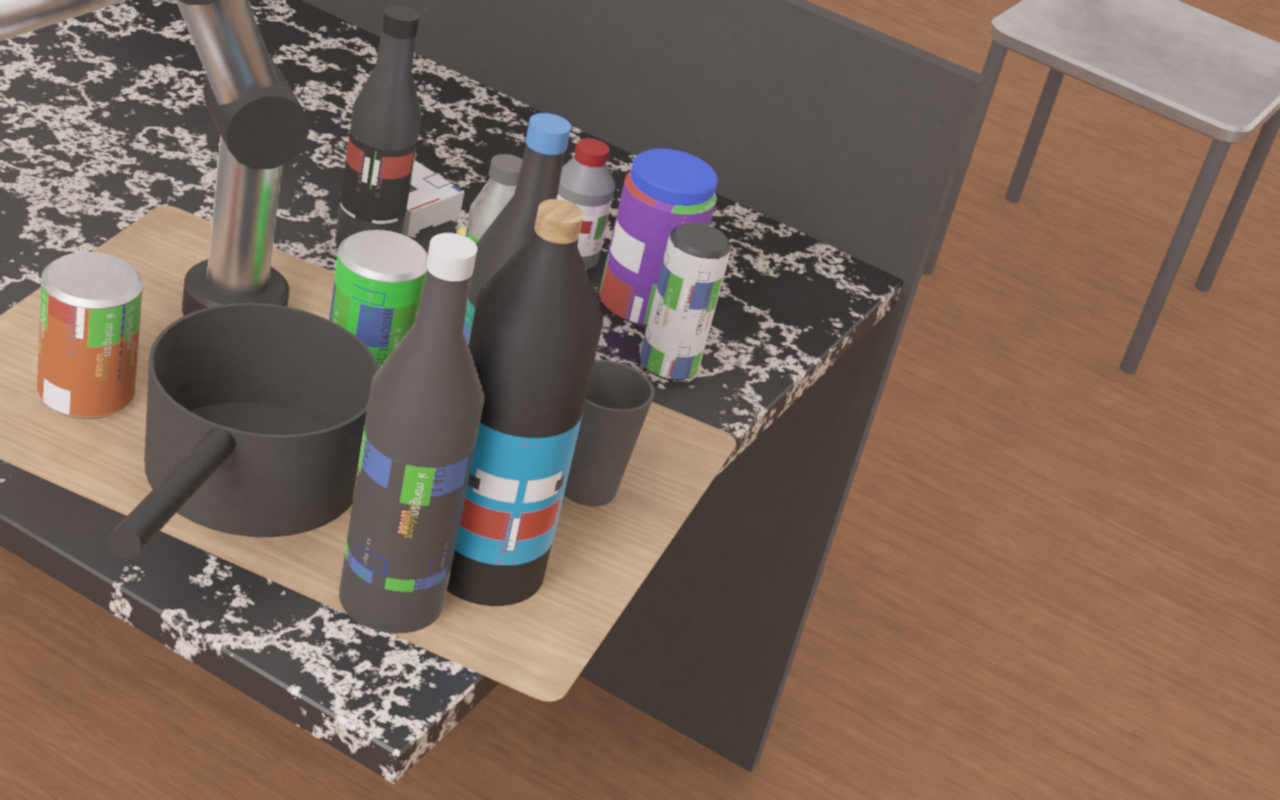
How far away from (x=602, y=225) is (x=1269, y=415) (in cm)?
177.7

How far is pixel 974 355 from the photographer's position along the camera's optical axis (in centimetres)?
325.0

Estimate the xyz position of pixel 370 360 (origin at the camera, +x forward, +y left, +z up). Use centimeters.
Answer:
(153.8, 20.5, 3.0)

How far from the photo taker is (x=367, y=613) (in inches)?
56.17

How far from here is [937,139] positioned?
1.912m

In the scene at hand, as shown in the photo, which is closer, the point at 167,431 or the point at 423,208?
the point at 167,431

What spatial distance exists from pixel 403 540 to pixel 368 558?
3.4cm

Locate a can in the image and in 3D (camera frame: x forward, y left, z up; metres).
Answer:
(378, 288), at (1.610, 0.208, 0.089)

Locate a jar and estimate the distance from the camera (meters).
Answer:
(648,226), 1.766 meters

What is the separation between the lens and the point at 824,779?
239.4 centimetres

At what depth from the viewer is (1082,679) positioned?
8.668 feet

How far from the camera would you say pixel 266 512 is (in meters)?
1.475

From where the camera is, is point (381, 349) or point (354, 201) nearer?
point (381, 349)

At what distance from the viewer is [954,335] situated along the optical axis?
3288 millimetres

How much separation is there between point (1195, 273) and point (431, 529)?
8.348ft

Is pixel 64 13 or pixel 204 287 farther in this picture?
pixel 204 287

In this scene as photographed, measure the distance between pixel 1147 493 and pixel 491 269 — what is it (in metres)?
1.778

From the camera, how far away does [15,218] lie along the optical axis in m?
1.763

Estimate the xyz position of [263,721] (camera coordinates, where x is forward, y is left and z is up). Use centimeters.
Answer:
(228.6, 42.5, -36.3)
